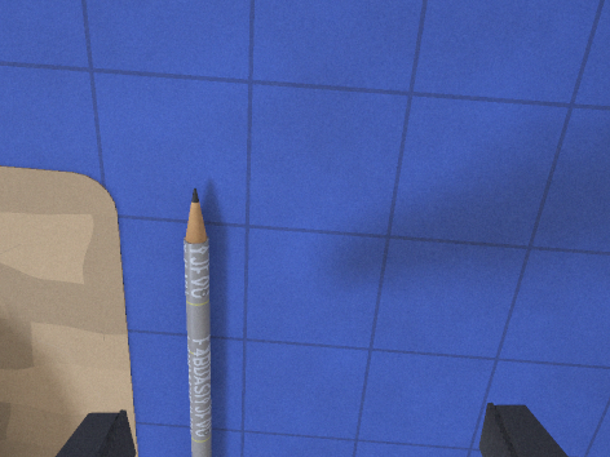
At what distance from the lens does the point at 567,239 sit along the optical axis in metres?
0.152

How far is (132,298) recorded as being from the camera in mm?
166

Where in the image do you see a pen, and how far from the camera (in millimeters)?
(198,336), 163 millimeters

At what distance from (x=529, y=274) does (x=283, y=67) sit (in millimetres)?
98

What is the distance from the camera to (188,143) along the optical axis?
143mm

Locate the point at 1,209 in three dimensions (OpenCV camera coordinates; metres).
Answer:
(-0.093, -0.006, 0.153)

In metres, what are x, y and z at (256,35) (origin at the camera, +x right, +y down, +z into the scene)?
(-0.013, -0.050, 0.130)

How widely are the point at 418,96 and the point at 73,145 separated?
9.8cm

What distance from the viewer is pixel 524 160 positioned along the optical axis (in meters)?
0.142

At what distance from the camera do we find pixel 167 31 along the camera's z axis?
13.0 centimetres

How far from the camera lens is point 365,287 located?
16.2cm

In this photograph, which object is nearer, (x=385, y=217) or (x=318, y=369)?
(x=385, y=217)

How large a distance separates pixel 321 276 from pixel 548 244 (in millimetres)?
70

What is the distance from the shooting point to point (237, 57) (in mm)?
132

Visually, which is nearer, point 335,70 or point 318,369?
point 335,70

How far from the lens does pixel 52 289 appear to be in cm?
16.5

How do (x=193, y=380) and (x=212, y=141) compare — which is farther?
(x=193, y=380)
